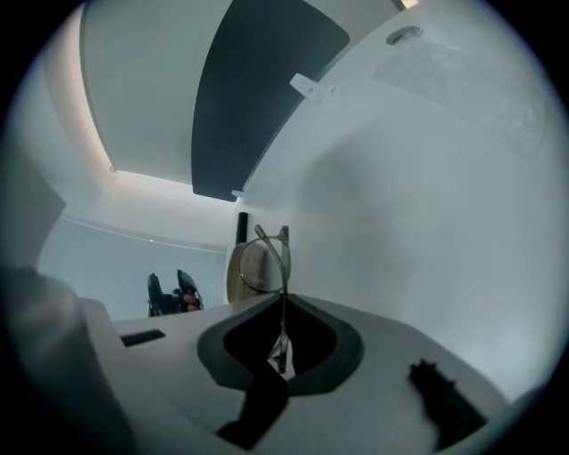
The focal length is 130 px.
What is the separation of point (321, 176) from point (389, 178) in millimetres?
98

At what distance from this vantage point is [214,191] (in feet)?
2.047

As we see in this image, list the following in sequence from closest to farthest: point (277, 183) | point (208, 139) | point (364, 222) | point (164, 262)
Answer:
point (364, 222) → point (277, 183) → point (208, 139) → point (164, 262)

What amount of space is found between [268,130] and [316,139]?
0.228m

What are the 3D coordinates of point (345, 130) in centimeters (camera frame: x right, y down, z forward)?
(8.3, -13.4, 15.4)

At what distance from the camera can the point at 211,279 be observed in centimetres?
77.8

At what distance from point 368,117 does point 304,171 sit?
129mm

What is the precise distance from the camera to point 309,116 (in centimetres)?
23.3

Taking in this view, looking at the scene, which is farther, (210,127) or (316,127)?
(210,127)

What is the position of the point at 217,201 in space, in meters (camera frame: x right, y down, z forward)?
(-0.514, -0.184, 0.926)

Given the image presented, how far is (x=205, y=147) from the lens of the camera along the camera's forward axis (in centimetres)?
37.6

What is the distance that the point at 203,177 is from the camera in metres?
0.517

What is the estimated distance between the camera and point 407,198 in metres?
0.089

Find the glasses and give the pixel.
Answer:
[262, 257]

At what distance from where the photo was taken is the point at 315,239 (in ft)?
0.589

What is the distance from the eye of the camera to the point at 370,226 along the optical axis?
0.117 meters

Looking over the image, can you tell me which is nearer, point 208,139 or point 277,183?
point 277,183

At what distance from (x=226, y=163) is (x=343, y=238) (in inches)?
19.83
